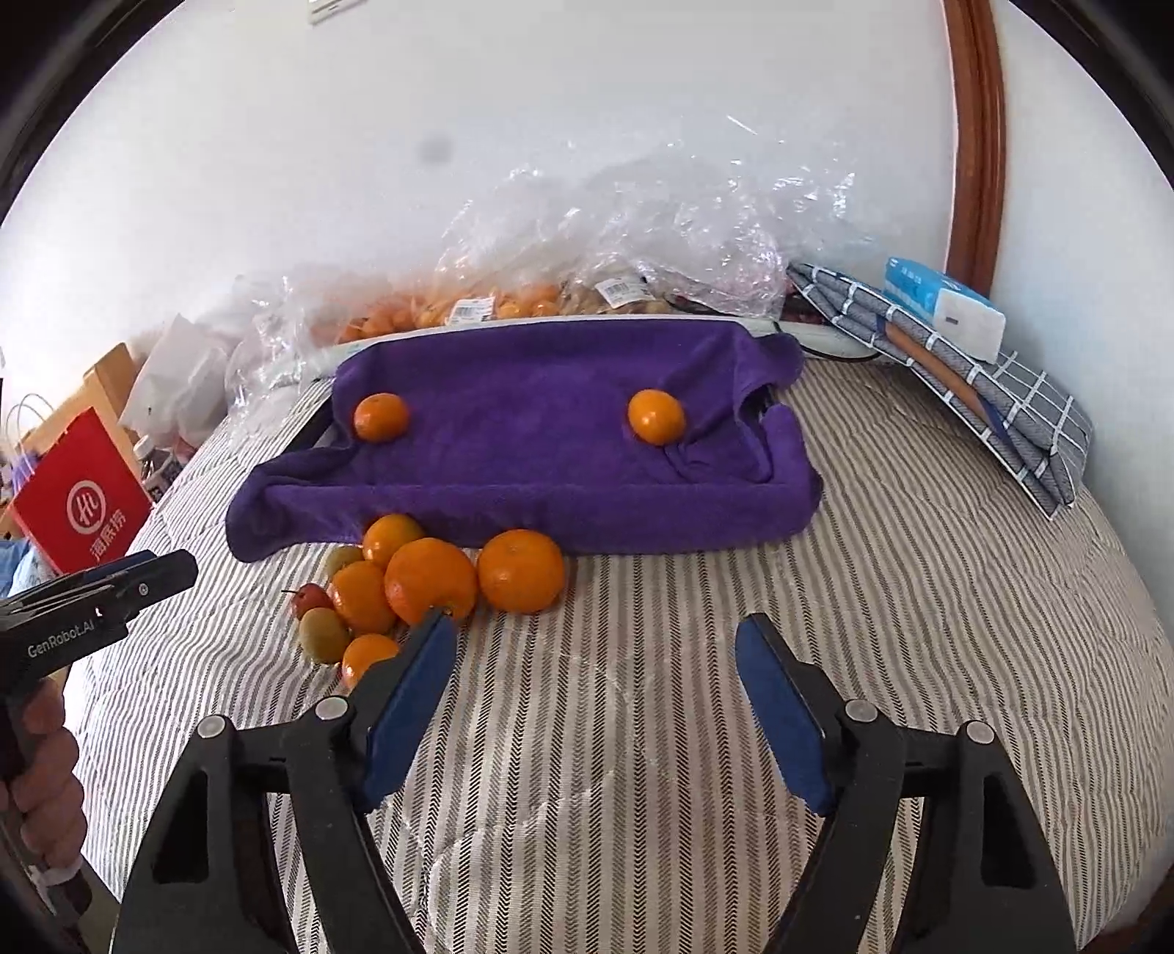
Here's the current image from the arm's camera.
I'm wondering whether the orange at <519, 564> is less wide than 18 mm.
no

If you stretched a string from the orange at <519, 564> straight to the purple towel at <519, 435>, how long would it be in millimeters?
127

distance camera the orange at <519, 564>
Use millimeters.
192

